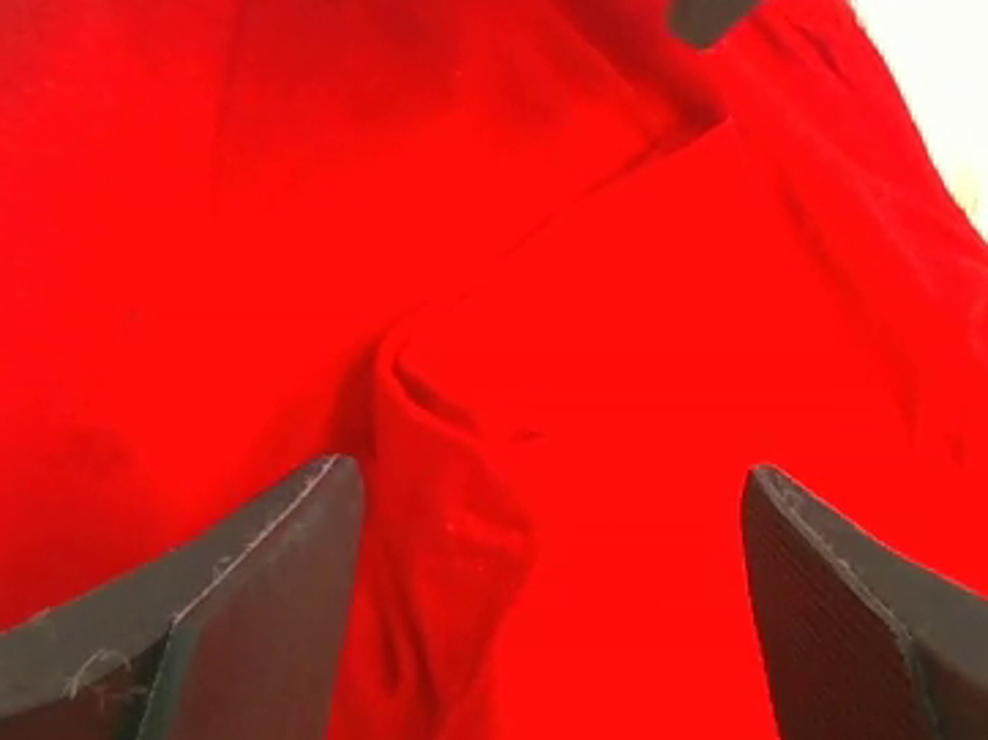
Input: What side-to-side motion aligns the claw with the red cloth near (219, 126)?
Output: left: 0.059 metres
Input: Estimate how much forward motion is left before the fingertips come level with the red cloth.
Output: 0.073 metres
